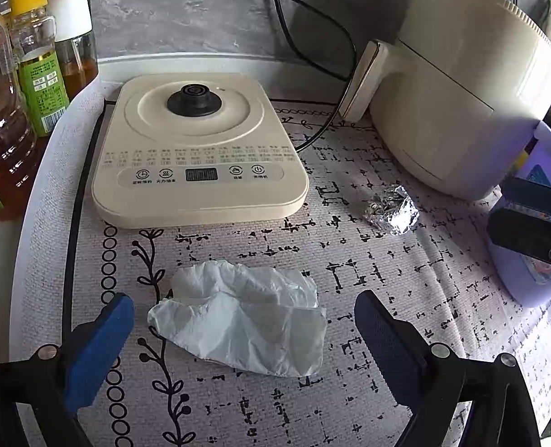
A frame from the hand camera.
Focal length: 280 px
more distant of the mat located at (244,434) / the crumpled tissue located at (244,325) = the crumpled tissue
farther from viewpoint the spot at pixel (89,232) vs the spot at pixel (371,165) = the spot at pixel (371,165)
depth excess of the spot at pixel (173,110) over the spot at pixel (199,295) = 8.8 cm
less depth (the spot at pixel (397,407) vs the spot at pixel (198,39)) = the spot at pixel (397,407)
distance between the crumpled tissue located at (244,325) and the spot at pixel (199,295) = 3.5 cm
estimated 3D distance, the mat located at (244,434) to the spot at pixel (173,110) = 27.5 cm
depth reading for the spot at pixel (247,245) = 20.7 cm
the spot at pixel (198,39) distance from the spot at pixel (247,245) = 26.7 cm
